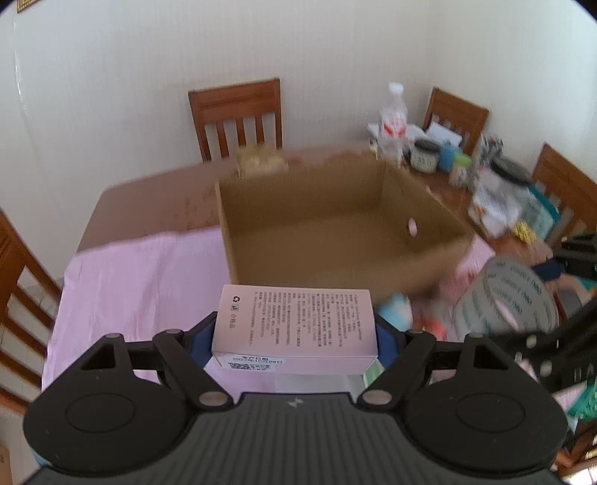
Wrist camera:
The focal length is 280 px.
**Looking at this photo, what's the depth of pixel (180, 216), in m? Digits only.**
0.495

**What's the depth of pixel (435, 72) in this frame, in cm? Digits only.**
114.1

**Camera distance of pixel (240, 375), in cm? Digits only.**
27.6

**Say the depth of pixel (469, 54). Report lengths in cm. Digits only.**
88.7

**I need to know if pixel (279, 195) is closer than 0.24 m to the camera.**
No.

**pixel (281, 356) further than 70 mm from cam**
Yes.

